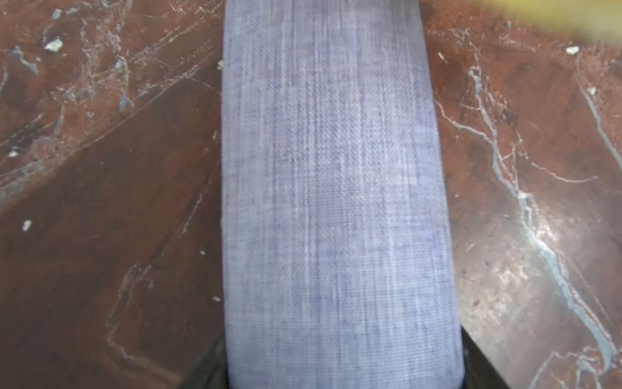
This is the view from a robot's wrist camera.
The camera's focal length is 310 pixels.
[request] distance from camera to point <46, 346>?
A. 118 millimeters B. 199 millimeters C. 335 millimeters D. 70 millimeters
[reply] A.
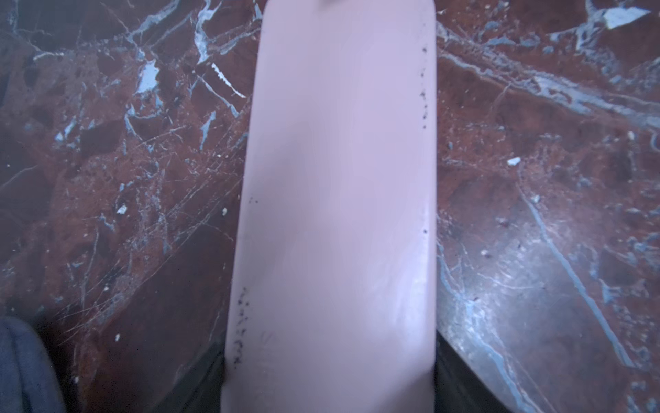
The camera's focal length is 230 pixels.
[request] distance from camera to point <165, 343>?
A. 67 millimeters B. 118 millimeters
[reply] B.
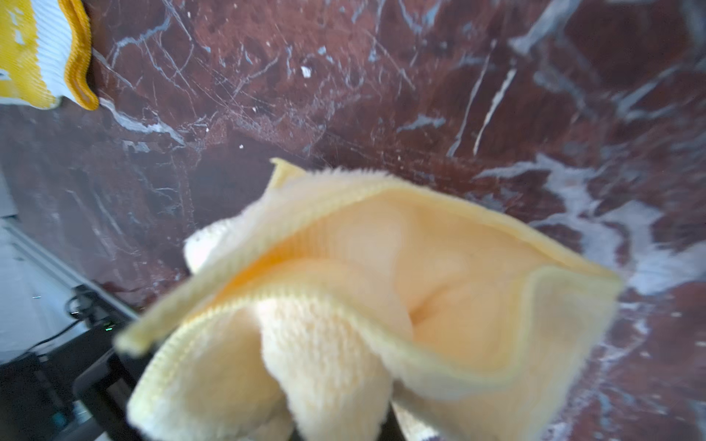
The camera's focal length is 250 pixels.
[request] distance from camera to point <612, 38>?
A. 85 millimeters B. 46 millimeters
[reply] A.
